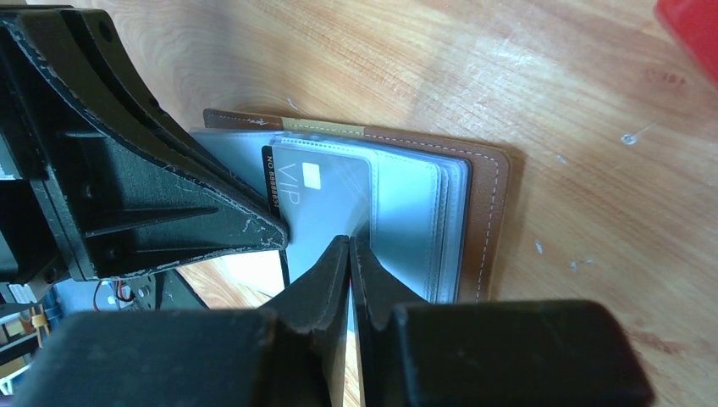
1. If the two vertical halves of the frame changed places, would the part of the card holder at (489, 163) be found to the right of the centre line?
no
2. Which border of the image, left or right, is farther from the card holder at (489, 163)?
left
